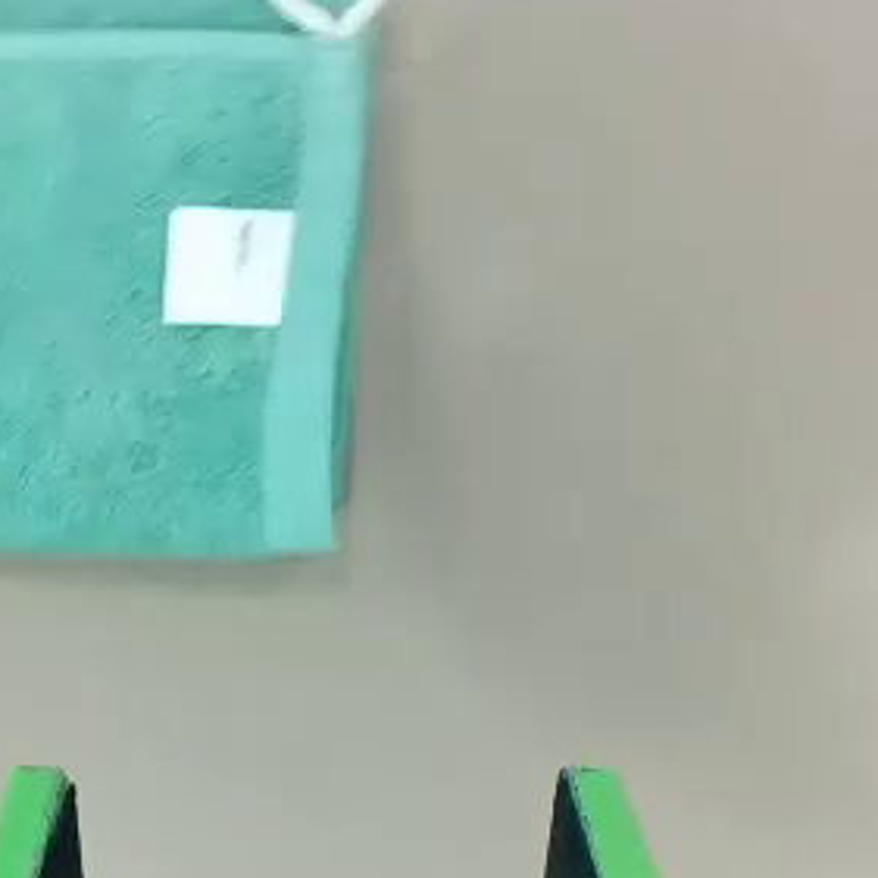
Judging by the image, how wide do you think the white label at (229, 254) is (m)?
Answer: 0.033 meters, roughly.
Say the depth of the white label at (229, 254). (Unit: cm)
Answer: 30.8 centimeters.
